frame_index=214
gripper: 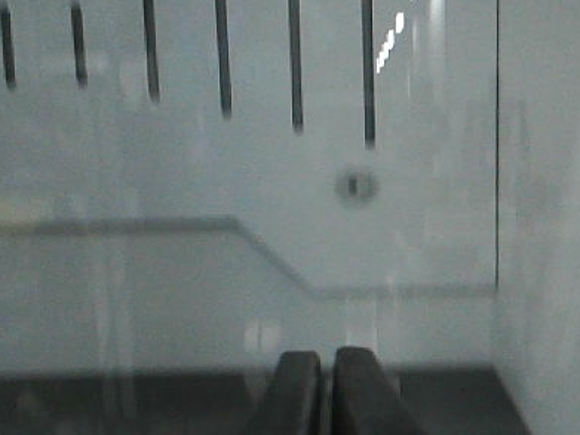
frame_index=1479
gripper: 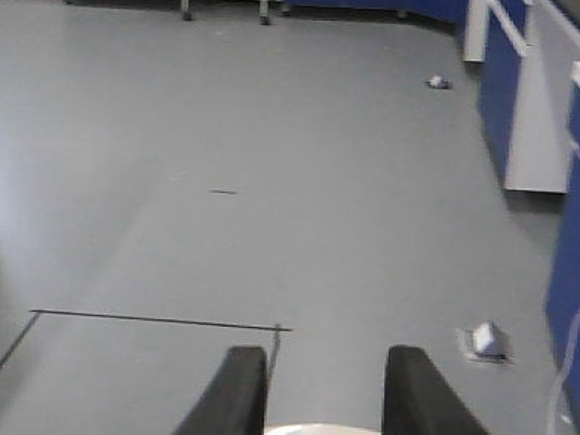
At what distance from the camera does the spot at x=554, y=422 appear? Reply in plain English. It's about 148.4 centimeters away.
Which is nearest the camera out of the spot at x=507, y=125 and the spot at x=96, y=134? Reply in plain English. The spot at x=507, y=125 is the nearer one.
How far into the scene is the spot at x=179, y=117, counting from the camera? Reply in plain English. Somewhere near 301.9 centimeters.
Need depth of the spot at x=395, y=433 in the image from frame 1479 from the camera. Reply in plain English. About 8.8 centimeters from the camera.
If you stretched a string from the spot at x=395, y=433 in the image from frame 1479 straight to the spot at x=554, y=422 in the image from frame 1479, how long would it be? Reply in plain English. They're about 154.5 centimeters apart.
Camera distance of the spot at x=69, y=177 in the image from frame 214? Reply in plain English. Approximately 104.3 centimeters.
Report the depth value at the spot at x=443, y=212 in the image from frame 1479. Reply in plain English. Its depth is about 227.7 centimeters.
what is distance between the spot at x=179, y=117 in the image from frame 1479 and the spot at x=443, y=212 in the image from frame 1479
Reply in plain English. Around 126.0 centimeters, point to point.
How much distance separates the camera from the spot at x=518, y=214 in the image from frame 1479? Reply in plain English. The depth is 227.4 centimeters.
